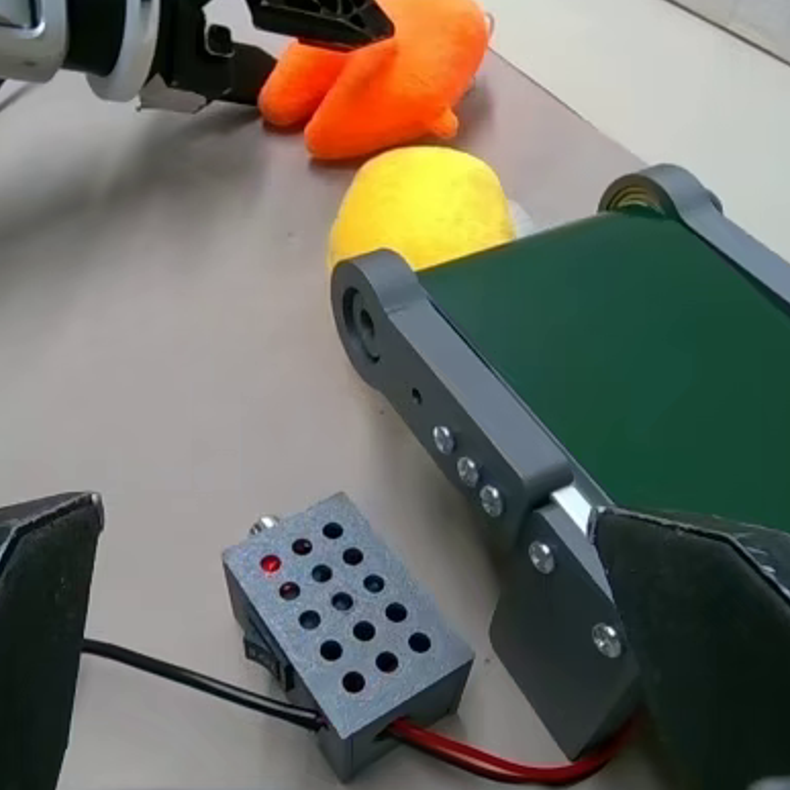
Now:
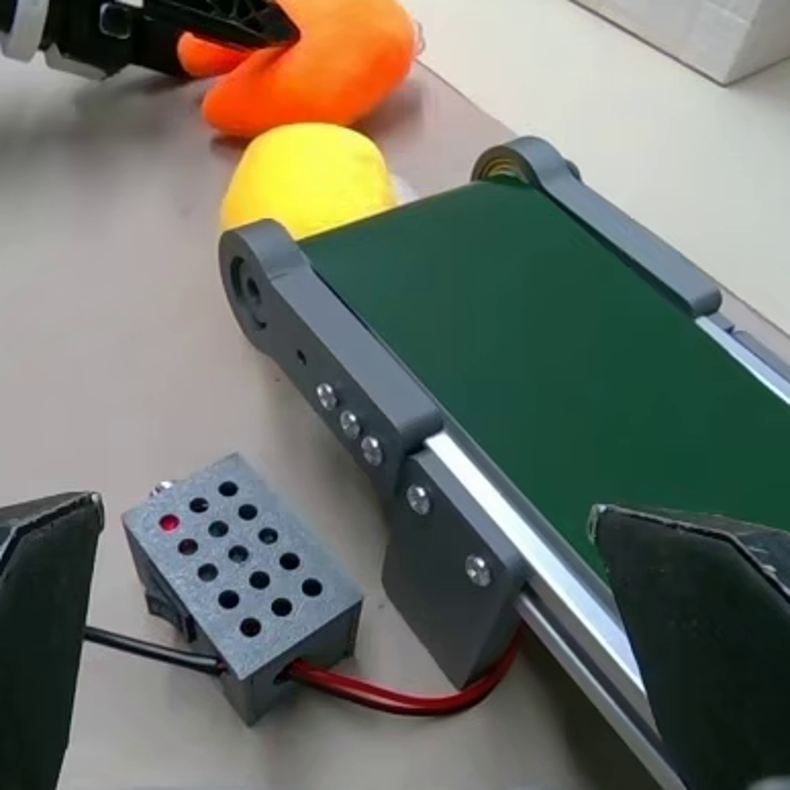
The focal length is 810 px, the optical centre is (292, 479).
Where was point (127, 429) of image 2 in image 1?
[227, 460]
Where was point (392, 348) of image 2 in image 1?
[517, 391]
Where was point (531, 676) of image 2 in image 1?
[652, 753]
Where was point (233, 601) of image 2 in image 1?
[336, 652]
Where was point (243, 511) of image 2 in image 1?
[348, 555]
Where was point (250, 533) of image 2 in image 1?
[354, 580]
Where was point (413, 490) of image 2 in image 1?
[536, 547]
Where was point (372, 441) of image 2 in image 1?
[492, 491]
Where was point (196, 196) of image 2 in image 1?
[303, 221]
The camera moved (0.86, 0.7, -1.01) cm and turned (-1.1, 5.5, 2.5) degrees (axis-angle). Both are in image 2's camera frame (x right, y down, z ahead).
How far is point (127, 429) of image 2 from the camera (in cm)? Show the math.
In image 1: (227, 460)
Lens distortion: small
With the camera's turn undone = (227, 460) rotated by (1.1, -5.5, -2.5) degrees = (147, 449)
Disparity in x = 147 − 127 = 20 px
Pixels from centre = 147 − 292 = -145 px
Depth = (focal length × move right − pixels from centre × move ahead) ÷ disparity = (810 × 0.86 − (-145) × (-1.01)) ÷ 20 = (696.6 − 146.45) ÷ 20 = 550.15 ÷ 20 = 27.5 cm
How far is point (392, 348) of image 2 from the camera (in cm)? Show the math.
In image 1: (517, 391)
Lens distortion: small
With the camera's turn undone = (517, 391) rotated by (1.1, -5.5, -2.5) degrees = (431, 369)
Disparity in x = 431 − 392 = 39 px
Pixels from centre = 431 − 292 = 139 px
Depth = (focal length × move right − pixels from centre × move ahead) ÷ disparity = (810 × 0.86 − 139 × (-1.01)) ÷ 39 = (696.6 − (-140.39)) ÷ 39 = 836.99 ÷ 39 = 21.5 cm
